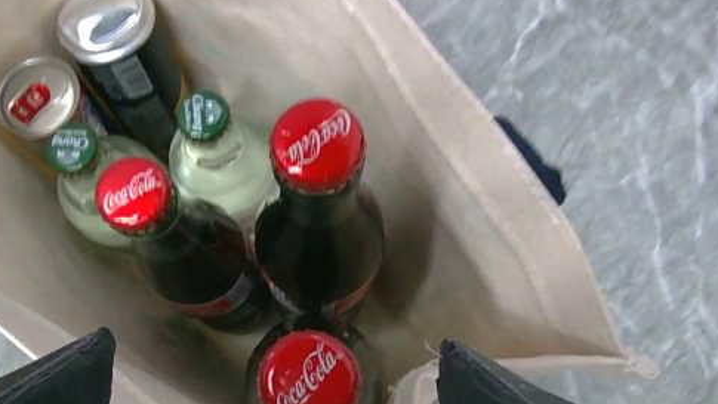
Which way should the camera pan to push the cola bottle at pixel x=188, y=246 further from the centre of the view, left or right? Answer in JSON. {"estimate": "right"}
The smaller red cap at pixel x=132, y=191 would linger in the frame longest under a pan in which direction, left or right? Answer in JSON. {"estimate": "left"}
